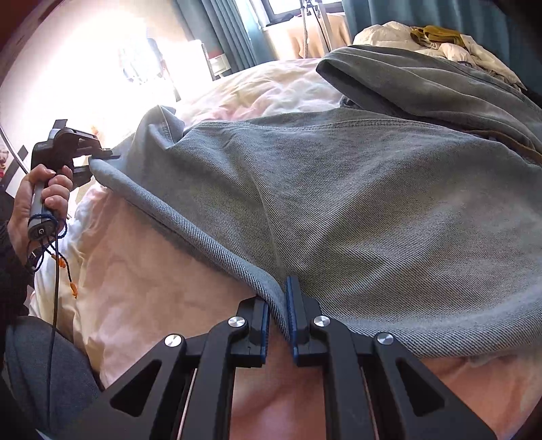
the surface at x=196, y=334 camera distance: 11.7 cm
the surface at x=136, y=331 camera distance: 12.7 cm
the surface at x=368, y=200 camera distance: 12.2 cm
